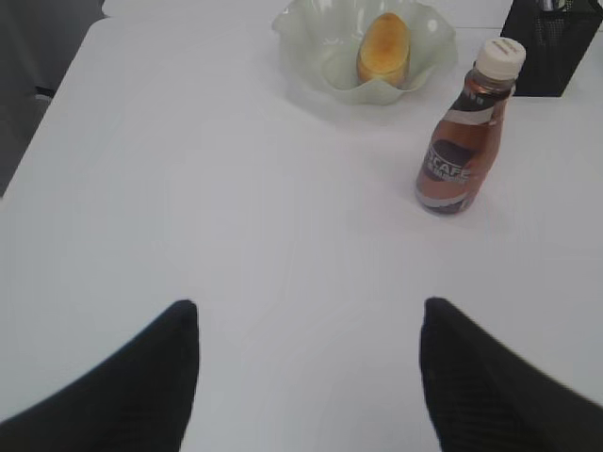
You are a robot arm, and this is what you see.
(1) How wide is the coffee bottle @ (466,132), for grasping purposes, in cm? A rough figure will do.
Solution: 5 centimetres
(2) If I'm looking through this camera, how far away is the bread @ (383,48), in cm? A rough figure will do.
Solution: 50 centimetres
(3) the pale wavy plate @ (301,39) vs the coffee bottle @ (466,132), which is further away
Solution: the pale wavy plate
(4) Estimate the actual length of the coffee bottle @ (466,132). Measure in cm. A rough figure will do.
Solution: 16 centimetres
